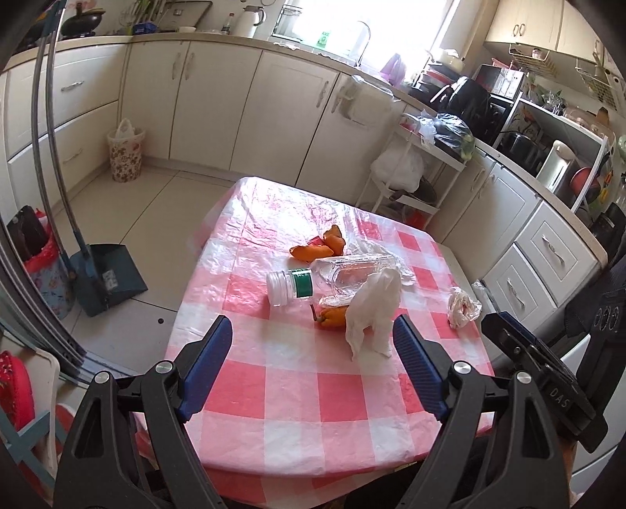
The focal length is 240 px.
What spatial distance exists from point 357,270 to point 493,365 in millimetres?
825

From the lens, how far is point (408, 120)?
2.902ft

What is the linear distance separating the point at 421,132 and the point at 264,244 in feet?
2.759

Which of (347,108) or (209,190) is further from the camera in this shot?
(209,190)

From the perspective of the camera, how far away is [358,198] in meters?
1.263

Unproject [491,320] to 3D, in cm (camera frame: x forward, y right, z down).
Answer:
(13.6, 13.2, 4.8)

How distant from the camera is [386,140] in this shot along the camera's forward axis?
1.056 meters

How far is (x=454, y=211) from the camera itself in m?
1.051

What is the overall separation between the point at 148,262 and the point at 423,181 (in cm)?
126.9

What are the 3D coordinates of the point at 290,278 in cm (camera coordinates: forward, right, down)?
(27.3, -2.3, 2.7)

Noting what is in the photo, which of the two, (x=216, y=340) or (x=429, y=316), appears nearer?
(x=216, y=340)

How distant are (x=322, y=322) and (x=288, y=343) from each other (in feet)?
0.160

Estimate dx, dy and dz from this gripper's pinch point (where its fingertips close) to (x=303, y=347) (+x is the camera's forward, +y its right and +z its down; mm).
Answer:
(123, -8, 69)

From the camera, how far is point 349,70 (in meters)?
0.844

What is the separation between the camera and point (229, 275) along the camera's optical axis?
0.288 metres

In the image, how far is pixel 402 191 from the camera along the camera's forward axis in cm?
99.6

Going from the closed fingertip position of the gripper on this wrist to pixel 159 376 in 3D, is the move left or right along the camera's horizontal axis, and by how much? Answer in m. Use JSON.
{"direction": "left", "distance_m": 0.049}

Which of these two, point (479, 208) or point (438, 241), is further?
point (438, 241)

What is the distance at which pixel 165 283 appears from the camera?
68.9cm

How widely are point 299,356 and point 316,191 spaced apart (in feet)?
3.743

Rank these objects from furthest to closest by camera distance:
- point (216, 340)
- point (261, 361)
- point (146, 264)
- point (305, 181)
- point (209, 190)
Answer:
point (305, 181), point (209, 190), point (146, 264), point (261, 361), point (216, 340)

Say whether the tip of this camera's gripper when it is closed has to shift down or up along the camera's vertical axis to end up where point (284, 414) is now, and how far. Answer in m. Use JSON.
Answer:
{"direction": "down", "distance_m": 0.115}

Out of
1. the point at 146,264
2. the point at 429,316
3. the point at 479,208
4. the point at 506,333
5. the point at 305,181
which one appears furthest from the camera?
the point at 305,181

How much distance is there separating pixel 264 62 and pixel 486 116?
3.968 feet

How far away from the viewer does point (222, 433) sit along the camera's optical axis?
15.3 cm

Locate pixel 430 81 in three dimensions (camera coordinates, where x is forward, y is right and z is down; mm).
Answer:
(1086, 748, -1087)

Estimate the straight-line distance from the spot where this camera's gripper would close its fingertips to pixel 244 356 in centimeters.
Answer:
13.0
